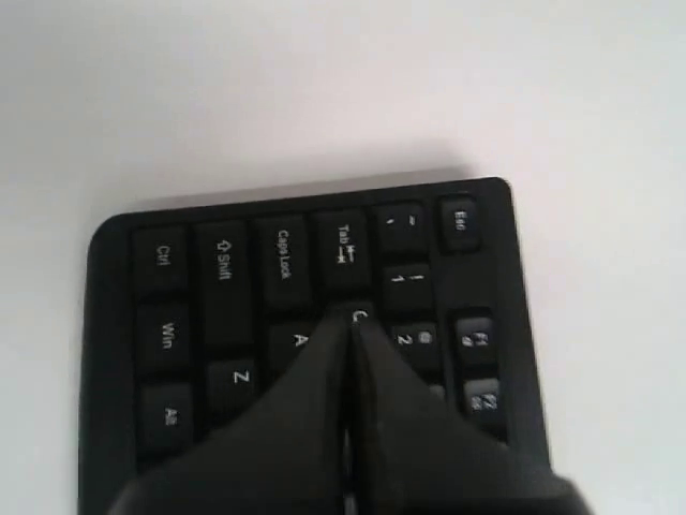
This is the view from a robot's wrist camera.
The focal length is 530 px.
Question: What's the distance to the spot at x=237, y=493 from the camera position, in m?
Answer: 0.053 metres

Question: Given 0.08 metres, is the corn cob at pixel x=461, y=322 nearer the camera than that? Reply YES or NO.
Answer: no corn cob in view

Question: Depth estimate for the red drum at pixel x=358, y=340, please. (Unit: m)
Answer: red drum not found

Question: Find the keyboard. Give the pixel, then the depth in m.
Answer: x=213, y=311, 0.164 metres

